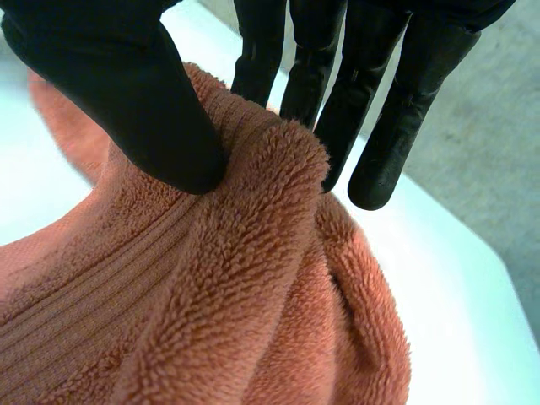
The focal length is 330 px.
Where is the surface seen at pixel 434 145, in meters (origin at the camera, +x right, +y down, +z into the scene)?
(0.327, -0.106, 0.648)

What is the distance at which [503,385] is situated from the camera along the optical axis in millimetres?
319

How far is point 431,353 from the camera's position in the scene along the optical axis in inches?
11.43

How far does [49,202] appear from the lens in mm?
227

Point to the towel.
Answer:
(212, 295)

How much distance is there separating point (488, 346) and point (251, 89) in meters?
0.385

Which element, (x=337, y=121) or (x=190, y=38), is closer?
(x=337, y=121)

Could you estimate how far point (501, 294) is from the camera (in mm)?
501

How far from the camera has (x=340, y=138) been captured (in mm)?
131

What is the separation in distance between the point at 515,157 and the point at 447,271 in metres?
0.318

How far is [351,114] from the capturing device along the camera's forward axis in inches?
5.09

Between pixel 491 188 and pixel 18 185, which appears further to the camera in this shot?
pixel 491 188

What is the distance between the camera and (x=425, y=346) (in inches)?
11.55

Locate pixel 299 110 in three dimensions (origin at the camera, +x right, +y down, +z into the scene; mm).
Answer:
(14, -38, 142)

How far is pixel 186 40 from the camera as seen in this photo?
20.55 inches

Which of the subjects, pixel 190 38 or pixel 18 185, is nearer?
pixel 18 185

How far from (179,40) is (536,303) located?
82.8 cm

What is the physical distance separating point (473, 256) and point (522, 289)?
9.06 inches
